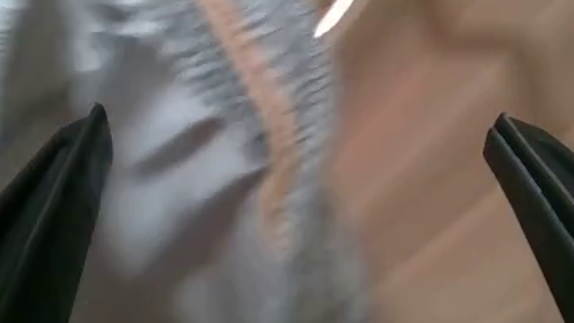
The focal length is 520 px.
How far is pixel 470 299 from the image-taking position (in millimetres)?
627

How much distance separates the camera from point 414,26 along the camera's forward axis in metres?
0.56

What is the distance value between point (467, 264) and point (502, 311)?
2.54 inches

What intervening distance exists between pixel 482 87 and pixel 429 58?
63mm

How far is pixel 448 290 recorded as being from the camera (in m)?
0.64

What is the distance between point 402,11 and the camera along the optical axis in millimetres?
560

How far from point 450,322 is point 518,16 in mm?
375

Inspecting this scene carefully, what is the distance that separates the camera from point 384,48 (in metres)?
0.59

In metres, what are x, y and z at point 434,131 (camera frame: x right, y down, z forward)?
(0.165, -0.034, 0.589)

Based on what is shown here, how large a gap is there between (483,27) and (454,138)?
0.12 metres

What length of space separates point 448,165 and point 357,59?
0.16m

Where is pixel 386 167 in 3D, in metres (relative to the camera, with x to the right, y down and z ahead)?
(0.122, 0.007, 0.647)

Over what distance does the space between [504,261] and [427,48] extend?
25.1 centimetres

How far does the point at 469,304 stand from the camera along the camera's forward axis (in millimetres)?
630

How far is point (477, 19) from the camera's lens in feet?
1.68

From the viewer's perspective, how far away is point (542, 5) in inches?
18.49

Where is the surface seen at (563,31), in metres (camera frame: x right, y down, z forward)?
(0.246, -0.116, 0.466)

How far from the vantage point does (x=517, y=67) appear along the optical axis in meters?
0.50
